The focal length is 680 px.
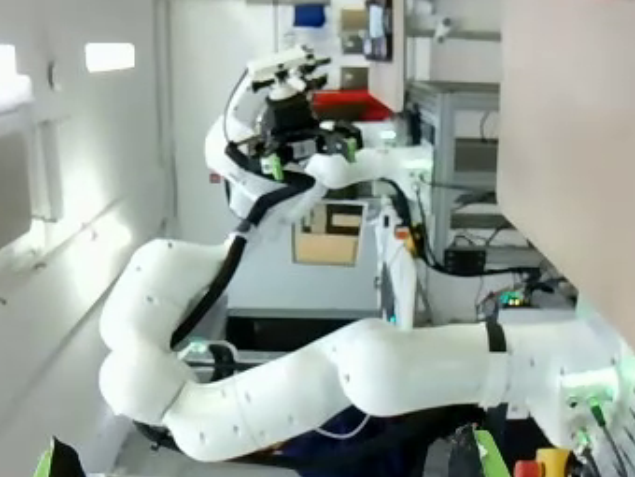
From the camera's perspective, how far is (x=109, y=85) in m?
4.357

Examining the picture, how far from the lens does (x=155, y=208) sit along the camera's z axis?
217.76 inches

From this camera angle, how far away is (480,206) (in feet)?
8.060

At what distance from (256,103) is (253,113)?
0.015m

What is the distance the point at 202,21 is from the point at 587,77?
550.3 cm

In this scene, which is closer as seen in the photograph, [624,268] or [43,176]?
[624,268]

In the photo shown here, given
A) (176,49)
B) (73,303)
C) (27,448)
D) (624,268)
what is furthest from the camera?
(176,49)

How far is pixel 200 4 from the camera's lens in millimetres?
5720

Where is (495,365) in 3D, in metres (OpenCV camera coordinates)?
(0.238, 0.166, 0.876)

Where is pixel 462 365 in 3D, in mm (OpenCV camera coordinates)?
(190, 164, 868)

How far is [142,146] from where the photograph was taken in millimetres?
5165

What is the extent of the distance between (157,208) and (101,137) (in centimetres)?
135.5

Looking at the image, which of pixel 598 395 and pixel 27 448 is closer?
pixel 598 395

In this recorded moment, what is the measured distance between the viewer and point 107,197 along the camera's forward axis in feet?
14.401

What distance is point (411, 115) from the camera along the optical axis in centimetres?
269.5

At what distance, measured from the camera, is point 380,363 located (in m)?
0.829

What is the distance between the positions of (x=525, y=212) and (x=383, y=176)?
1.493 meters

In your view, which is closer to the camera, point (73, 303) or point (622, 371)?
point (622, 371)

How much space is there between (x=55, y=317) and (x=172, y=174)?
102.63 inches

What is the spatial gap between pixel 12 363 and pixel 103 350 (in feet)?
4.070

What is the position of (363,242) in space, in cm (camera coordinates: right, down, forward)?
(23.4, 1.9, 347.1)

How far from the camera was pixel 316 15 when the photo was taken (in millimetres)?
5761

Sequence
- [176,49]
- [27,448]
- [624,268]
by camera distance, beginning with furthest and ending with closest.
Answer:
[176,49] > [27,448] > [624,268]
